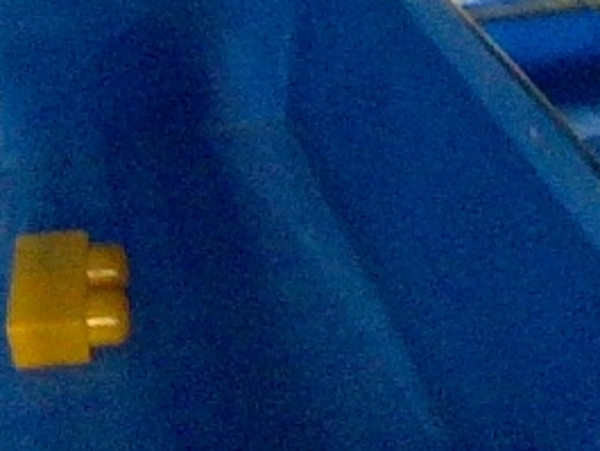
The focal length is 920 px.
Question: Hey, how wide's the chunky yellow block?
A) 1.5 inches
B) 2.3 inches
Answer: B

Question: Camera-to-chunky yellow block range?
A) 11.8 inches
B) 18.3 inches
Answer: B

